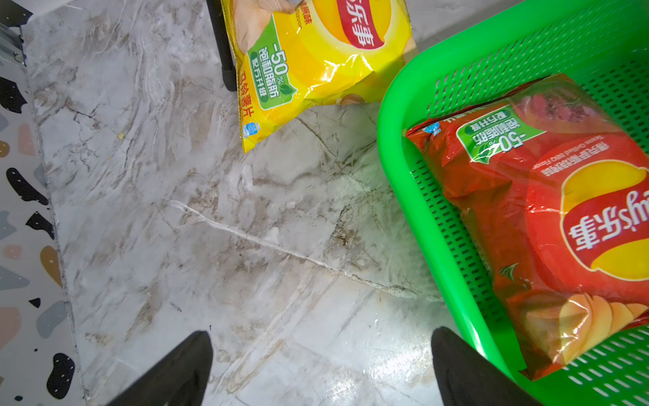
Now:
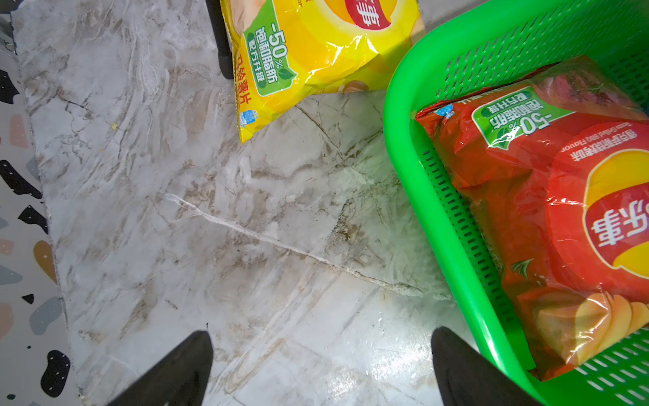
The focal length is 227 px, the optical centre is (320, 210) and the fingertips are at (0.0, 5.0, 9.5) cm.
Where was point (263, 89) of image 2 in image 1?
[265, 103]
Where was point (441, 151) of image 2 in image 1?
[431, 163]
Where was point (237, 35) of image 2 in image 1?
[241, 52]
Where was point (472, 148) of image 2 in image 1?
[457, 162]
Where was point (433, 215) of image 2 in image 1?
[422, 222]
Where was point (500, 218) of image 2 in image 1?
[486, 225]
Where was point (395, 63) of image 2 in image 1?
[388, 80]
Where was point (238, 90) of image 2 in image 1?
[241, 104]
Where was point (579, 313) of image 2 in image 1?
[562, 313]
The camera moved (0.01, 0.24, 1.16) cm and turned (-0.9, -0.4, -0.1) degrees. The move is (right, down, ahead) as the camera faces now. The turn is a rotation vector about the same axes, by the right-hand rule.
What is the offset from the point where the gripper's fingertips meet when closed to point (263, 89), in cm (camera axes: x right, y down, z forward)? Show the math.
Same point in image 1: (265, 103)
Lens distortion: small
With the camera's turn undone = (265, 103) rotated by (0.9, 0.4, 0.1) degrees = (266, 99)
Disparity in y = 99 − 89 = 10 px
Pixels from centre = 99 − 210 = -111 px
Depth = (focal length × move down − pixels from centre × move ahead) ÷ disparity = (227 × 0.24 − (-111) × 1.16) ÷ 10 = (54.48 − (-128.76)) ÷ 10 = 183.24 ÷ 10 = 18.3 cm
Right of the camera ≈ -4.7 cm
Down from the camera ≈ -9.2 cm
Offset = (right, down, depth) − fingertips = (-4.7, -9.2, 18.3) − (0.0, 5.0, 9.5) = (-4.7, -14.2, 8.8) cm
Would the fingertips close on that exact spot? no
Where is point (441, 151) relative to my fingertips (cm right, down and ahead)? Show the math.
Same point in image 1: (431, 163)
Lens distortion: small
With the camera's turn undone = (431, 163) rotated by (0.9, 0.4, 0.1) degrees = (433, 159)
Disparity in x = 433 − 441 = -8 px, too small to triangulate
Depth by eye ≈ 19.1 cm
Right of the camera ≈ 10.2 cm
Down from the camera ≈ -4.7 cm
Offset = (right, down, depth) − fingertips = (10.2, -4.7, 19.1) − (0.0, 5.0, 9.5) = (10.2, -9.7, 9.6) cm
Would the fingertips close on that exact spot? no
